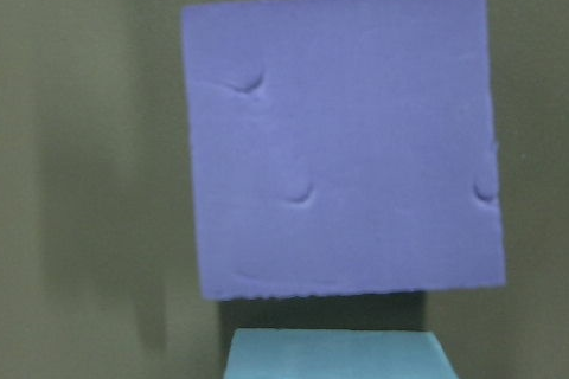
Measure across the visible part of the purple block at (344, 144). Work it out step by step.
Real size: about 6.1 cm
Edges: (192, 155), (494, 134)
Size in the image = sqrt((494 - 192)^2 + (155 - 134)^2) = 303 px
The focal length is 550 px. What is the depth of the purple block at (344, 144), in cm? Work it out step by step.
Distance from the camera = focal length * real size / size in the image = 550 * 6.1 / 303 = 11.1 cm
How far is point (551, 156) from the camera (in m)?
0.168
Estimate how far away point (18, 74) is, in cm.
17.5
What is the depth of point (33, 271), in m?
0.177
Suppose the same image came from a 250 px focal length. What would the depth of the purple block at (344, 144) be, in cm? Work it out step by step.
Distance from the camera = focal length * real size / size in the image = 250 * 6.1 / 303 = 5.0 cm
